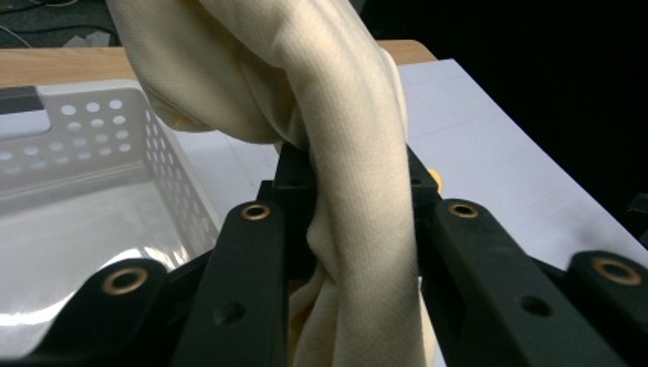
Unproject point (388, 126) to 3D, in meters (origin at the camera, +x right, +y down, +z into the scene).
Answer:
(0.016, -0.014, 0.082)

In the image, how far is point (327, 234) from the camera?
8.2 centimetres

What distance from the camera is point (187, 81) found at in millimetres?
105

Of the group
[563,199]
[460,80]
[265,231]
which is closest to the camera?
[265,231]

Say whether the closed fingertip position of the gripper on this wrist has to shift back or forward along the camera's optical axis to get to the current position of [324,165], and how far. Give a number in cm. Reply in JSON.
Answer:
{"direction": "back", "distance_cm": 3.1}

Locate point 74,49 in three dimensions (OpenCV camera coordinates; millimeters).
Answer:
(-288, -155, 379)

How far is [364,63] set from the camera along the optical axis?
0.087 metres

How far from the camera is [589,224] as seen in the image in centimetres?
50.5

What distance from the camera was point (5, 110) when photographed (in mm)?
211

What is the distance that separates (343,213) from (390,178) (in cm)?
1.4

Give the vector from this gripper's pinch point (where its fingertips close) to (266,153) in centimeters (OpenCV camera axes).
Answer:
(-6.8, -2.8, 25.5)

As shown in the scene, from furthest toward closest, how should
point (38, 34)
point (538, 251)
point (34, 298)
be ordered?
point (38, 34), point (538, 251), point (34, 298)

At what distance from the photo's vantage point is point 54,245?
0.241m

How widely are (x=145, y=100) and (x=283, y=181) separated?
20.8cm

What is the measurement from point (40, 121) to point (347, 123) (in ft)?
0.911

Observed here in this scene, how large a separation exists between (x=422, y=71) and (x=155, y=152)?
49.1 cm

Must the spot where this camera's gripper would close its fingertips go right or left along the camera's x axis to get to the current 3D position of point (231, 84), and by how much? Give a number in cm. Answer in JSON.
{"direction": "left", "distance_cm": 3.4}

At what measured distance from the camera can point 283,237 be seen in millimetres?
72

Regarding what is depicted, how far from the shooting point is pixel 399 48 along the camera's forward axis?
0.652 m

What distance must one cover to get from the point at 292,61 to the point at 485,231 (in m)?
0.057

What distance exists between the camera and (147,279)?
61 millimetres

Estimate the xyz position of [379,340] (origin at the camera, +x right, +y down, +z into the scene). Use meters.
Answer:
(0.013, 0.036, 0.075)

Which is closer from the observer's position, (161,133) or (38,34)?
(161,133)

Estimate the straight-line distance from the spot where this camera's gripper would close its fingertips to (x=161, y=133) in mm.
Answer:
182

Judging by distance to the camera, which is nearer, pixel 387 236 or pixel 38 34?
pixel 387 236

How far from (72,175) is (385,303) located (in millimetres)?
296
